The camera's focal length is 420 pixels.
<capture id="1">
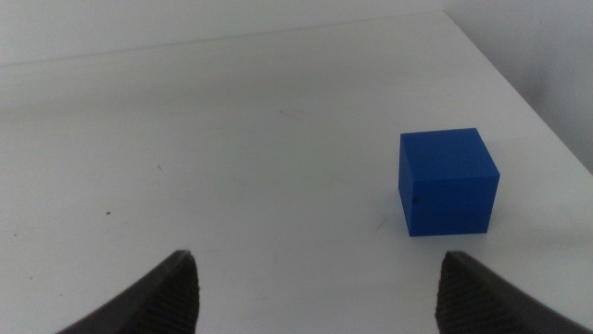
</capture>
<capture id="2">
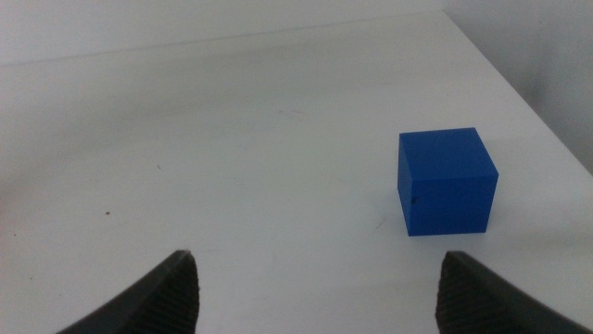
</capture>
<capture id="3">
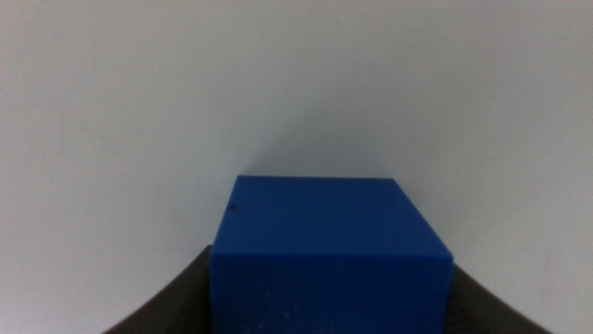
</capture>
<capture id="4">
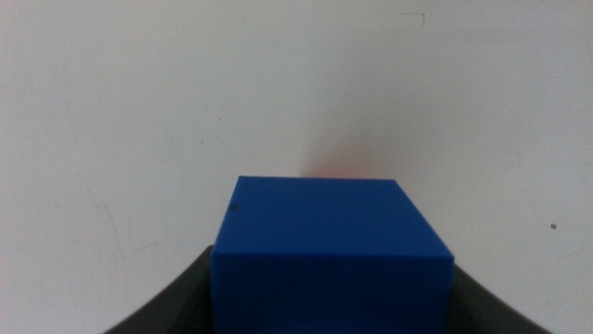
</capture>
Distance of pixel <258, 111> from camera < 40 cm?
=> Yes
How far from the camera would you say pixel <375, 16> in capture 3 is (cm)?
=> That's 12.8 cm.
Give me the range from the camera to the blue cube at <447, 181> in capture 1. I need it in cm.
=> Approximately 25.5 cm.
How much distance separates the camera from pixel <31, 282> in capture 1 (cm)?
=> About 29.4 cm.
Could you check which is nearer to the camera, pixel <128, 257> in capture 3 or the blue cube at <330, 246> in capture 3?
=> The blue cube at <330, 246> in capture 3 is closer.
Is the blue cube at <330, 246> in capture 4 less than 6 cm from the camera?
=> No
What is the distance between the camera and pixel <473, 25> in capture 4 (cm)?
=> Estimated at 26.2 cm.
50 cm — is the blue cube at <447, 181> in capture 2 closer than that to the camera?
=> Yes
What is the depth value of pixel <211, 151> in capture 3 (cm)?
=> The camera is 14.1 cm from pixel <211, 151> in capture 3.
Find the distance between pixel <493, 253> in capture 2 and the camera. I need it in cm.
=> Around 26.8 cm.
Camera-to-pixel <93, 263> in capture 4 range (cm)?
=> Its depth is about 27.0 cm.
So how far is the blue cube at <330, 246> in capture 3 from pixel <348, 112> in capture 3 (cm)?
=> I get 5.6 cm.
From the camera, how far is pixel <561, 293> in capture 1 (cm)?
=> Around 24.1 cm.
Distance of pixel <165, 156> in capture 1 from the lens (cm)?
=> 39.6 cm from the camera.
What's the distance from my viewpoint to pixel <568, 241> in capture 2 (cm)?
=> Close to 26.7 cm.
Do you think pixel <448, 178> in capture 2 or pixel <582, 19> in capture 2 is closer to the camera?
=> Pixel <448, 178> in capture 2 sits closer.
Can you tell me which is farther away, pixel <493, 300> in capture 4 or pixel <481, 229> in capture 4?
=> Pixel <481, 229> in capture 4 is the more distant one.
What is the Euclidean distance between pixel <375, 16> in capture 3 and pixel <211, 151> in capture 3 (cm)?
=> ~6.8 cm
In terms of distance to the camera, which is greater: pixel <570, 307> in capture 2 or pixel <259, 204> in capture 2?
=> My answer is pixel <259, 204> in capture 2.
